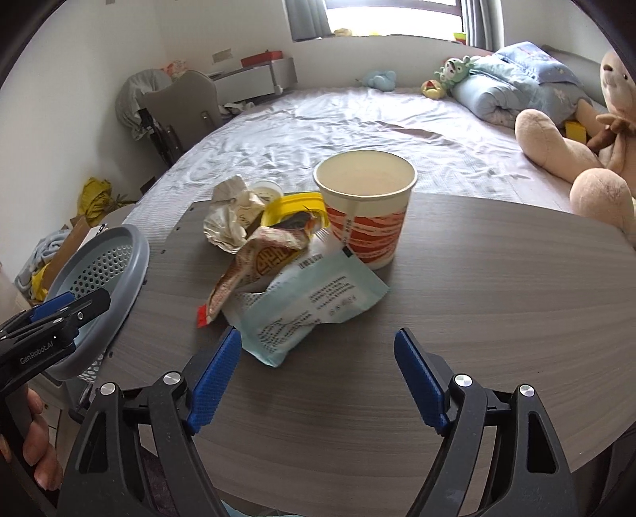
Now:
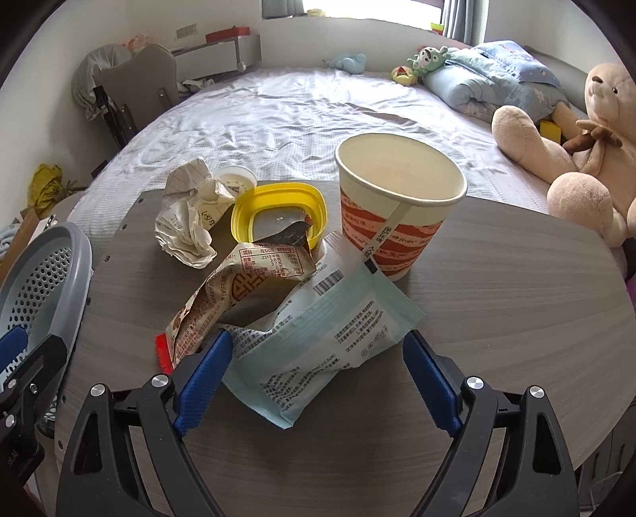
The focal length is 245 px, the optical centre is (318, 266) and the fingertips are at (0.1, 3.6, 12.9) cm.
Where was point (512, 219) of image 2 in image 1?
[520, 216]
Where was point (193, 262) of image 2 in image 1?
[231, 249]
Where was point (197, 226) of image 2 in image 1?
[235, 224]
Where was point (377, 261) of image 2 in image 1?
[353, 249]
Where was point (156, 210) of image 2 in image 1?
[204, 216]
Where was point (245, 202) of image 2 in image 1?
[273, 208]
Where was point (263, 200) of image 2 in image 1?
[288, 207]
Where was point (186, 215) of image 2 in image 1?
[227, 217]
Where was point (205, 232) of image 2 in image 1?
[241, 228]
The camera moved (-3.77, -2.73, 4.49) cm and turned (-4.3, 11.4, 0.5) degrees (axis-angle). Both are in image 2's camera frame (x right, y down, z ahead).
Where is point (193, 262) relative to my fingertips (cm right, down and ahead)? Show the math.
Match in image 1: (231, 249)
Lens distortion: small
With the camera's turn undone = (231, 249) rotated by (4.3, -11.4, -0.5) degrees = (170, 229)
Parallax in y = 229 - 262 = -33 px
Pixels from centre = 229 - 266 = -37 px
Depth = (focal length * move down - pixels from centre * move ahead) / parallax = (245 * (-2.73) - (-37) * 4.49) / (-33) = (-668.85 - (-166.13)) / (-33) = -502.72 / (-33) = 15.2 cm
Right of the camera ≈ -8.5 cm
Down from the camera ≈ -0.3 cm
Offset = (right, down, depth) - fingertips = (-8.5, -0.3, 15.2) - (0.1, 3.6, 12.9) = (-8.6, -3.9, 2.3) cm
Between the fingers? no
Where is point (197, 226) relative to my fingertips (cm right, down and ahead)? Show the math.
Match in image 1: (235, 224)
Lens distortion: large, but it mostly cancels out here
With the camera's turn undone = (235, 224) rotated by (4.3, -11.4, -0.5) degrees = (173, 201)
Parallax in y = 201 - 226 = -25 px
Pixels from centre = 201 - 266 = -65 px
Depth = (focal length * move down - pixels from centre * move ahead) / parallax = (245 * (-2.73) - (-65) * 4.49) / (-25) = (-668.85 - (-291.85)) / (-25) = -377 / (-25) = 15.1 cm
Right of the camera ≈ -8.2 cm
Down from the camera ≈ -2.8 cm
Offset = (right, down, depth) - fingertips = (-8.2, -2.8, 15.1) - (0.1, 3.6, 12.9) = (-8.3, -6.4, 2.2) cm
Between the fingers? no
